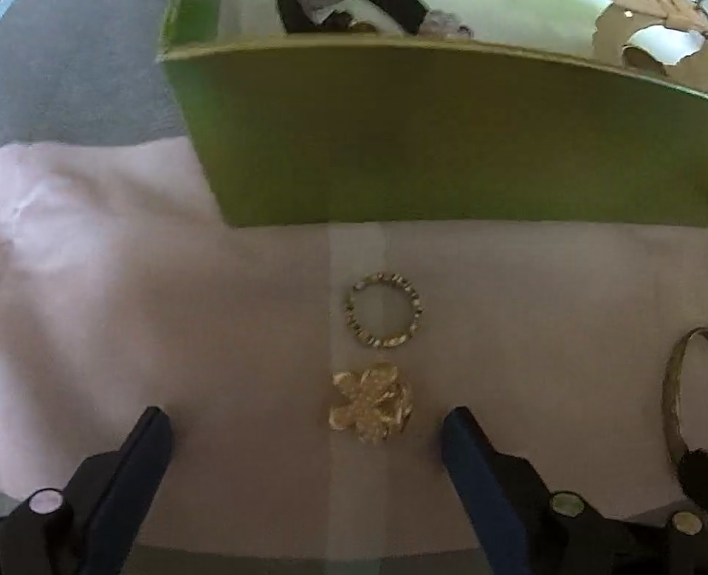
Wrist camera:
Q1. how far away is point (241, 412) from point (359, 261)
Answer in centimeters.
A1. 5.5 centimeters.

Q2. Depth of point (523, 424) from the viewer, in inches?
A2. 4.8 inches.

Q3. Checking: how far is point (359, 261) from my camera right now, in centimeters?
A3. 13.3 centimeters.

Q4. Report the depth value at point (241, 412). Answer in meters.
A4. 0.117 meters.

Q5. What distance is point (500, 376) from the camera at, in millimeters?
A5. 126 millimeters.

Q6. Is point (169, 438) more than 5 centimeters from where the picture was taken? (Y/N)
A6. Y.

